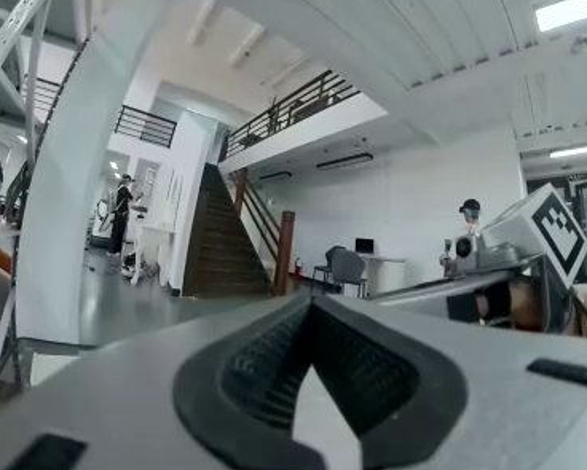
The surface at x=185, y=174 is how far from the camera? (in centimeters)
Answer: about 307.0 cm
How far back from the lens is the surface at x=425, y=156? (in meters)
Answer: about 3.100 m
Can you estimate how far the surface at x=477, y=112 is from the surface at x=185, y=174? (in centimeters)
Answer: about 390.9 cm
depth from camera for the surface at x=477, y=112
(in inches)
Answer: about 87.0 in
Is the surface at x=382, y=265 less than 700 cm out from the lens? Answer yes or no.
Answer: yes
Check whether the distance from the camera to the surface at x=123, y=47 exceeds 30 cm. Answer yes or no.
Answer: yes
